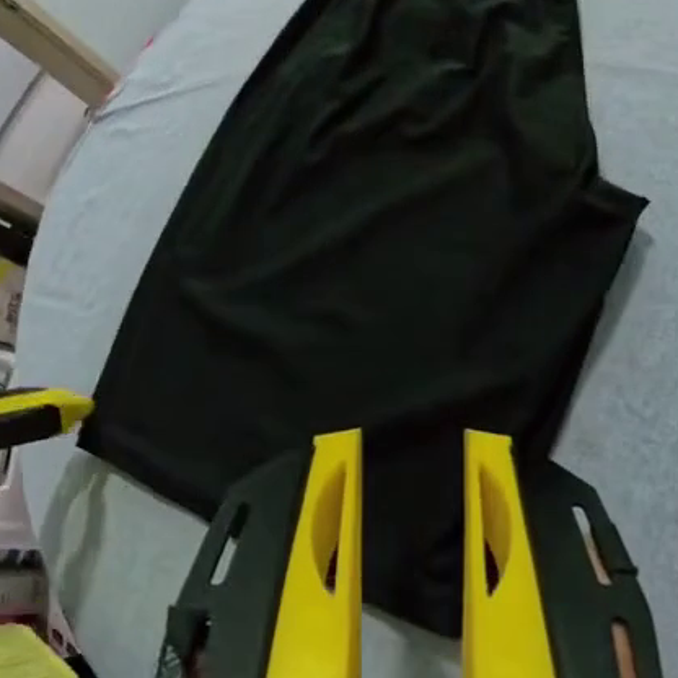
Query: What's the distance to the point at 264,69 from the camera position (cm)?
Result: 48.6 centimeters
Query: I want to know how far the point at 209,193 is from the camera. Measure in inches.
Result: 17.8 inches
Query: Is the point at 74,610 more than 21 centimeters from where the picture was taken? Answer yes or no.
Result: yes
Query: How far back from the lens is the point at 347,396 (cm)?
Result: 31.3 centimeters
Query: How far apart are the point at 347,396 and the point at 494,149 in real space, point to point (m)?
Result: 0.220 meters
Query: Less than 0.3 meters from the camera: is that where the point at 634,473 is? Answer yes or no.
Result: yes
